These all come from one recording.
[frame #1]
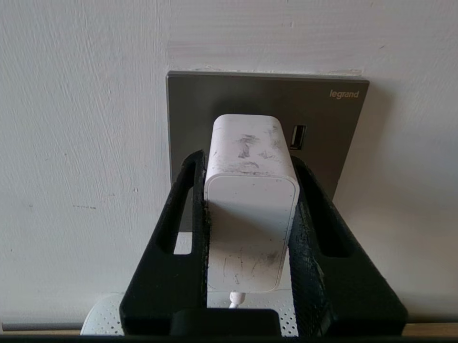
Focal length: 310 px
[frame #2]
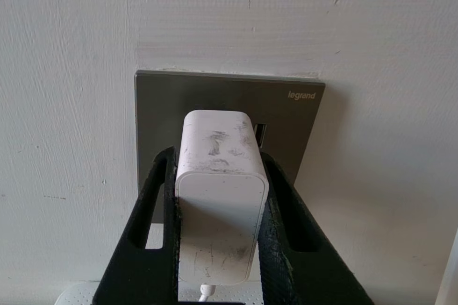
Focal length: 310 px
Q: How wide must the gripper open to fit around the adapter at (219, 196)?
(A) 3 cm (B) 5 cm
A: A
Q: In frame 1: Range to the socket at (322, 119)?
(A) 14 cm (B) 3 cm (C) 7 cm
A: A
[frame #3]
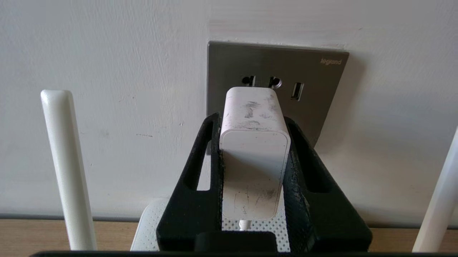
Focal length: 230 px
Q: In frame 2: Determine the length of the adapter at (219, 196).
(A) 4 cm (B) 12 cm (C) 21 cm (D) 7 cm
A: D
